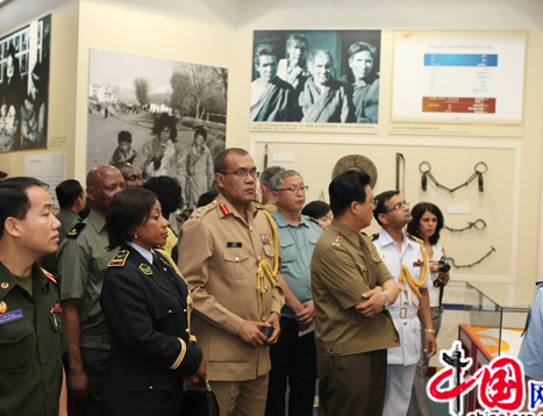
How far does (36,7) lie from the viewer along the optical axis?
251 inches

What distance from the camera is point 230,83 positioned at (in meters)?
6.54

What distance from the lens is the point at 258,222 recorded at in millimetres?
3257

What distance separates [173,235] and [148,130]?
7.40 ft

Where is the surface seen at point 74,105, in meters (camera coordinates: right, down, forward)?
(-1.87, -0.98, 5.70)

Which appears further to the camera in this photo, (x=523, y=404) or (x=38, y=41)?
(x=38, y=41)

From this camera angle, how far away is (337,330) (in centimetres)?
303

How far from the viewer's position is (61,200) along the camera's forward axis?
13.1 feet

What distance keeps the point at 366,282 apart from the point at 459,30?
413 centimetres

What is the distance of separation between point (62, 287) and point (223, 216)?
35.5 inches

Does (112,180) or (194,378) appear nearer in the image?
(194,378)

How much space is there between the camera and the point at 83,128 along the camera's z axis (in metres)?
5.70

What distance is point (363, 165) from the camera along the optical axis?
6.33m

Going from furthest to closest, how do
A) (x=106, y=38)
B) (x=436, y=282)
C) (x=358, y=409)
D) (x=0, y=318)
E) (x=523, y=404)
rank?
(x=106, y=38) > (x=436, y=282) > (x=358, y=409) > (x=523, y=404) > (x=0, y=318)

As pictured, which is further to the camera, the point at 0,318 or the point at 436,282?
the point at 436,282

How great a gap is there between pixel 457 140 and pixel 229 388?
4.30 m

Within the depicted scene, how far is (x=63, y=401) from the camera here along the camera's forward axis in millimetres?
2048

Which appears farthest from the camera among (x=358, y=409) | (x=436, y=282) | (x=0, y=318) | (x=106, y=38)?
(x=106, y=38)

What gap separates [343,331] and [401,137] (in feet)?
12.3

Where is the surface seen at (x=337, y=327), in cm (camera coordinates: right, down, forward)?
(34, 61, 304)

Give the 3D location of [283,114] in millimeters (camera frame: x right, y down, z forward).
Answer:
(127, -1018, 6504)

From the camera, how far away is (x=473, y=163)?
6215 mm

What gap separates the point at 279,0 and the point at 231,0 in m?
0.52
